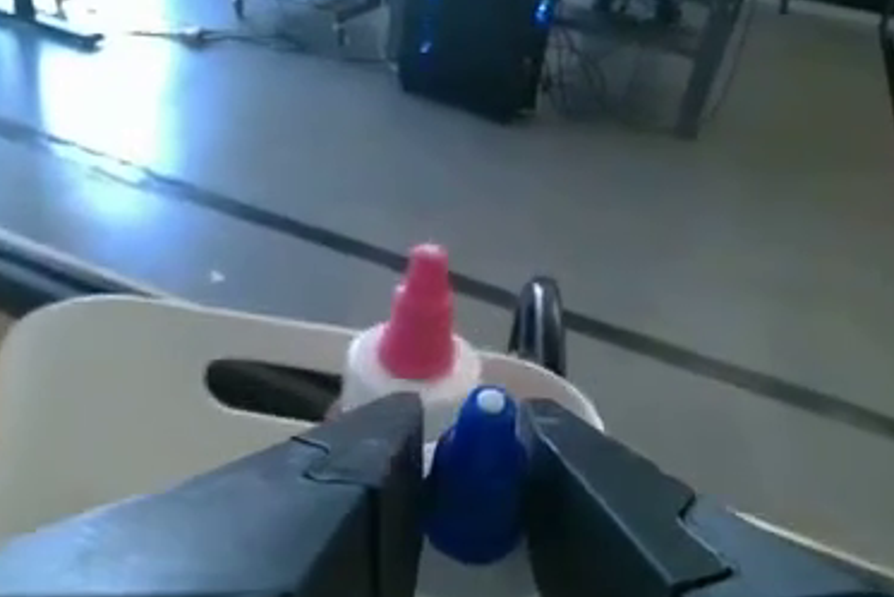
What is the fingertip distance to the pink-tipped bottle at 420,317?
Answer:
about 4.0 cm
